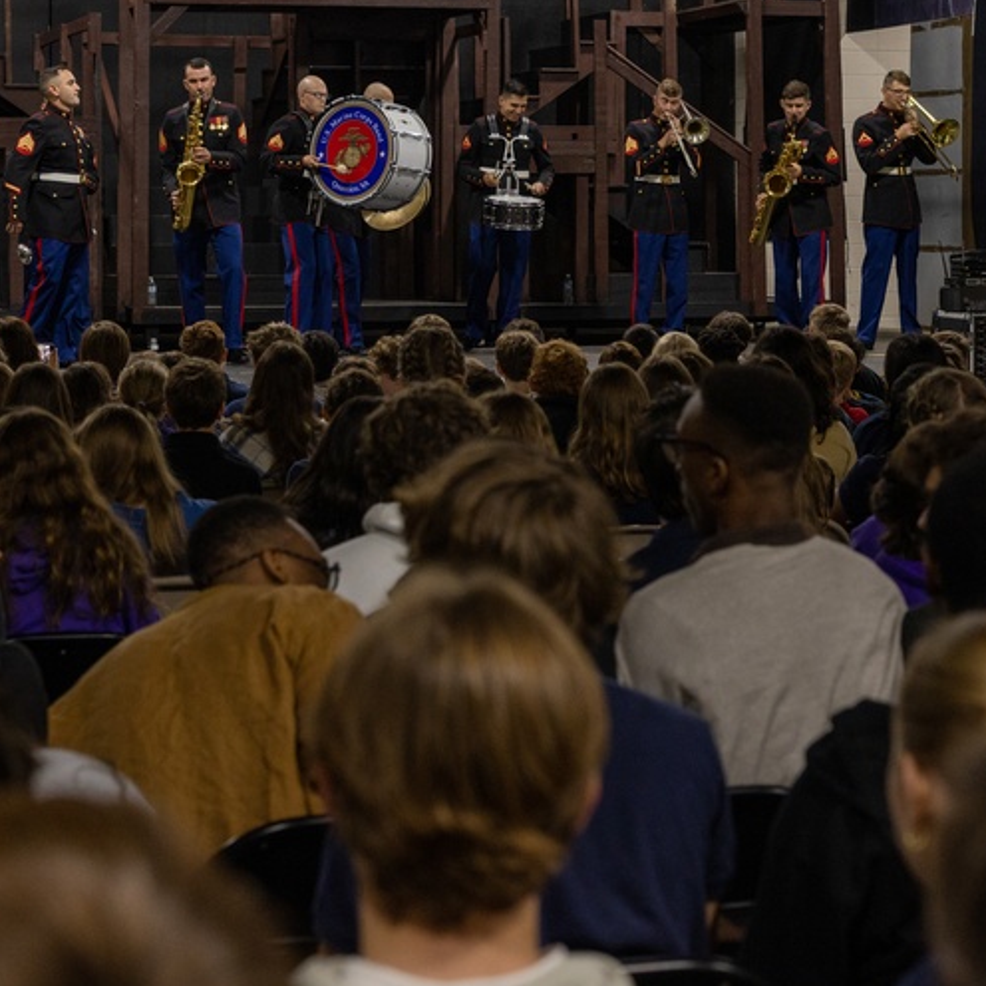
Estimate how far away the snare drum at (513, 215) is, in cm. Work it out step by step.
Endpoints: (482, 211), (544, 214)
Real size ≈ 35.9 cm
Size in the image = sqrt((544 - 482)^2 + (214 - 211)^2) = 62 px
Focal length ≈ 2490 px
Distance from the camera = focal length * real size / size in the image = 2490 * 35.9 / 62 = 1441.8 cm
